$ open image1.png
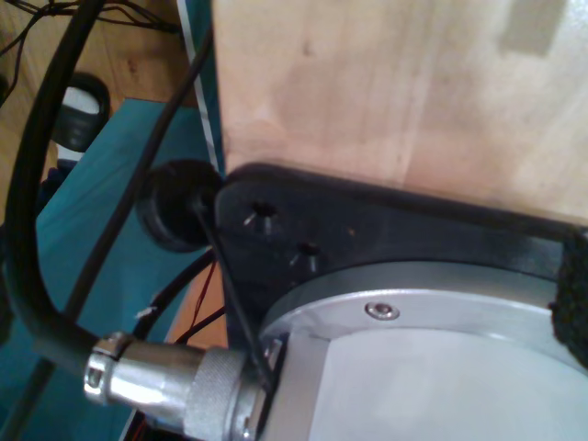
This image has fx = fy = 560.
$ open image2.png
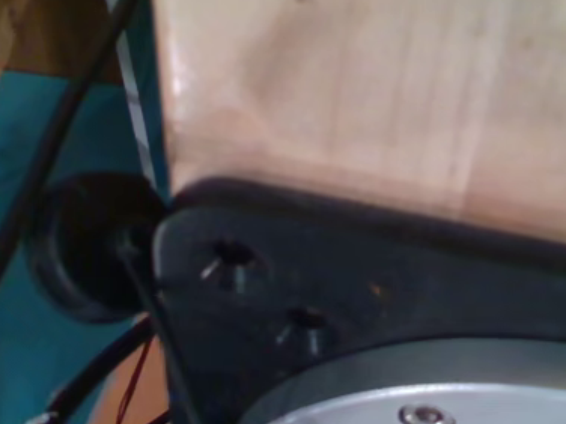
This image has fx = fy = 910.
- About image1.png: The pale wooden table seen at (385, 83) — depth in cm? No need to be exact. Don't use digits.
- Eleven centimetres.
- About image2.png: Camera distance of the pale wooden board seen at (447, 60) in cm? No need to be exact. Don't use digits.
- Eleven centimetres.
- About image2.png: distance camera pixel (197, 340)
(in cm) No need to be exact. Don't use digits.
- Fifteen centimetres.
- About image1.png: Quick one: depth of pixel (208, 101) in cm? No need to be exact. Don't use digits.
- One hundred one centimetres.
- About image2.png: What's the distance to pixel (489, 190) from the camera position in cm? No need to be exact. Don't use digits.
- Twelve centimetres.
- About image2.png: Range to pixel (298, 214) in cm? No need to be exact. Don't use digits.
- Thirteen centimetres.
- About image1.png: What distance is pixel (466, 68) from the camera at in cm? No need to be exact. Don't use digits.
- Ten centimetres.
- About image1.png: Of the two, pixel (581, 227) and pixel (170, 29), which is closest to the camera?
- Pixel (581, 227).
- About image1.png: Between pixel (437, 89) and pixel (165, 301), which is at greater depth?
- Pixel (165, 301).
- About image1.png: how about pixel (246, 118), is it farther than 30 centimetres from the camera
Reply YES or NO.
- NO.
